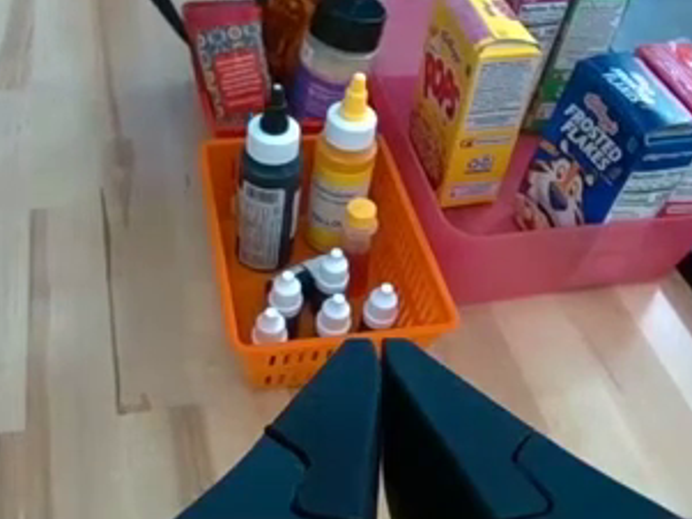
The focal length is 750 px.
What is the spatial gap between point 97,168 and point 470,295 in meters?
0.255

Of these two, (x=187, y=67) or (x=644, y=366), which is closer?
(x=644, y=366)

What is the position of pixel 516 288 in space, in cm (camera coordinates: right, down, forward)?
(10.1, 1.7, 45.0)

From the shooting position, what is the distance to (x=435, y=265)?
1.278 ft

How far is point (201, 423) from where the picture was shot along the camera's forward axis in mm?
377

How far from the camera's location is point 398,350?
0.101 m

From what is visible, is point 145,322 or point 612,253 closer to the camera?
point 145,322

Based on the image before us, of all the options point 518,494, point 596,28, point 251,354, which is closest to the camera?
point 518,494

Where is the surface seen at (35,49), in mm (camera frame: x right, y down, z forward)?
(-240, -162, 565)

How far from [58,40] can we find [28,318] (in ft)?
0.900

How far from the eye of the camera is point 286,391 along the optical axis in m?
0.396

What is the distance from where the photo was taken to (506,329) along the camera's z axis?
17.47 inches

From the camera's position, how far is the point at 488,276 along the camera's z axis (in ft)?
1.427

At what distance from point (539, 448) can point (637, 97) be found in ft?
1.189

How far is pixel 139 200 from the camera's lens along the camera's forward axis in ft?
1.558

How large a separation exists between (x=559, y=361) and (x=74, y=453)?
0.268m

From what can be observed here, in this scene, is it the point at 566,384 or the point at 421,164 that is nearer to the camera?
the point at 566,384

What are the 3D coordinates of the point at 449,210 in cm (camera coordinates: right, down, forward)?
(6.9, -3.3, 50.6)

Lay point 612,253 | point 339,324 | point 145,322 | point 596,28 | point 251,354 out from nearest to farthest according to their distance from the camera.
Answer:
point 251,354, point 339,324, point 145,322, point 612,253, point 596,28

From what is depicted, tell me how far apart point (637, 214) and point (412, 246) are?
13.0cm

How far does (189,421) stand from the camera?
37.7cm

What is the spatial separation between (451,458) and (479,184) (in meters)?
0.434

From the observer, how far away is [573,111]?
1.408ft
